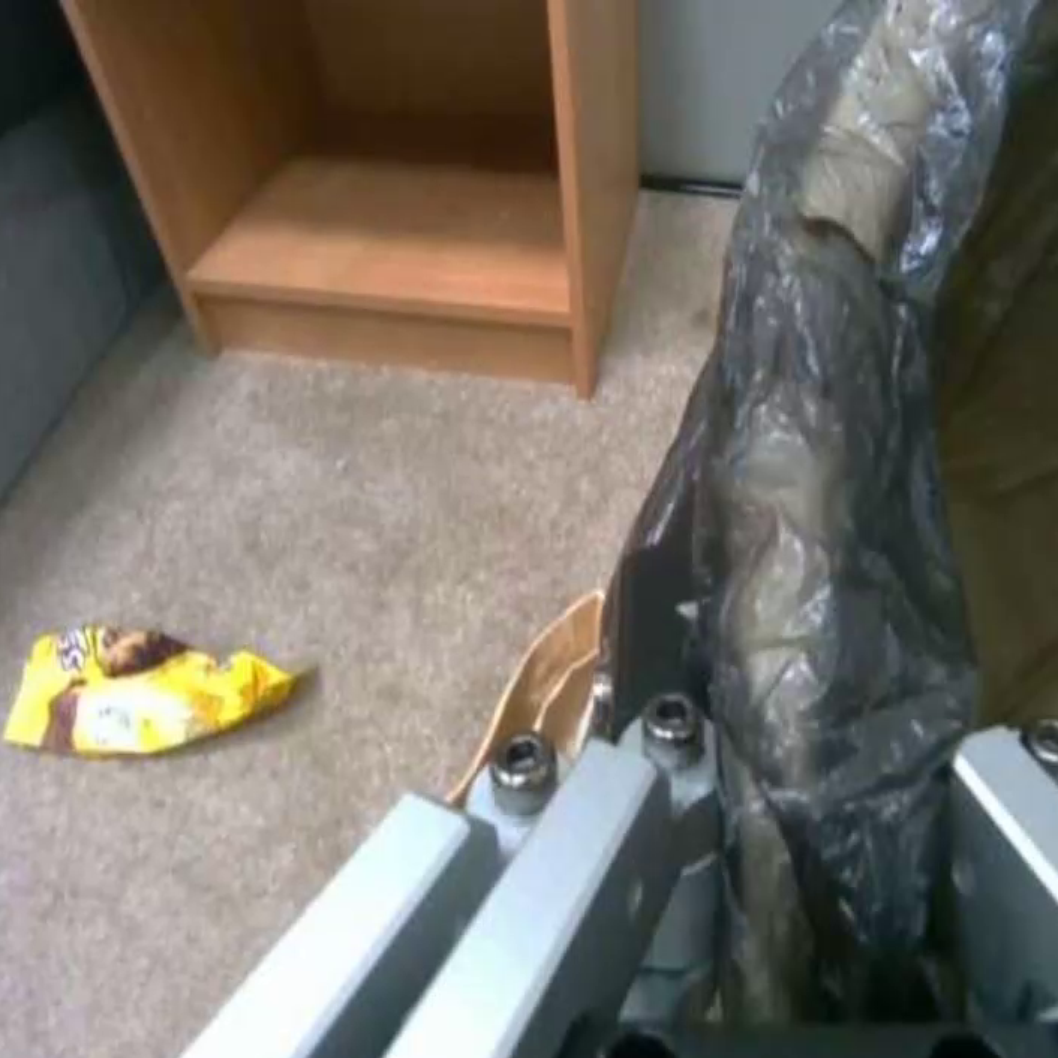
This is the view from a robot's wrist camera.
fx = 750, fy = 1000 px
What's your best estimate of how long the yellow snack wrapper near 107,691 is (cm)? -> 16.6 cm
How far is the yellow snack wrapper near 107,691 from where the picture was taken (cm)? -> 47.6 cm
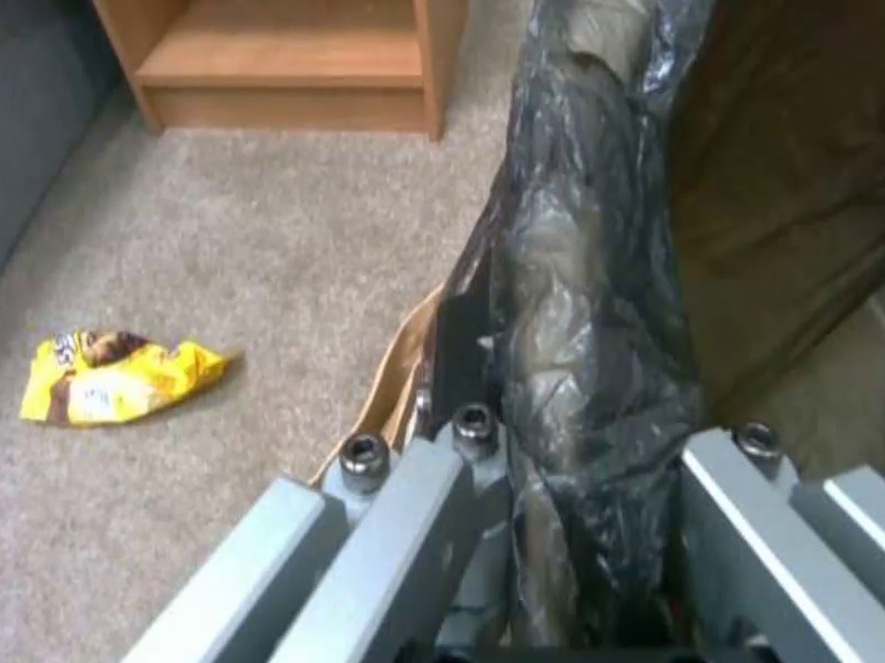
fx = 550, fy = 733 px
How far is the yellow snack wrapper near 90,376 from where the picture was taken (cm)? -> 47.5 cm
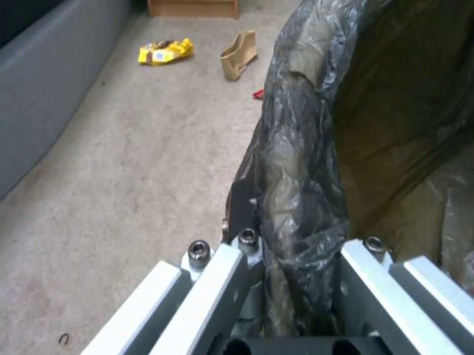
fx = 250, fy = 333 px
How far is the yellow snack wrapper near 163,52 from where the picture was taken (cm)? -> 83.7 cm
